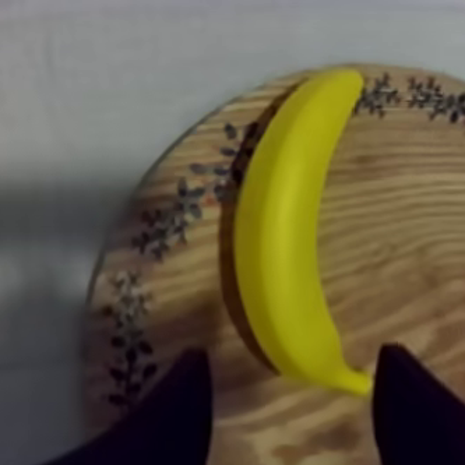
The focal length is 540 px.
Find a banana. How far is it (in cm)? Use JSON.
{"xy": [284, 179], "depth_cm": 22.2}
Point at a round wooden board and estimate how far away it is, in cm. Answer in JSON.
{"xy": [460, 236], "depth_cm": 29.3}
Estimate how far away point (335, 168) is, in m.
0.270
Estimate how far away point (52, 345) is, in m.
0.235
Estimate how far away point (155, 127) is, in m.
0.255
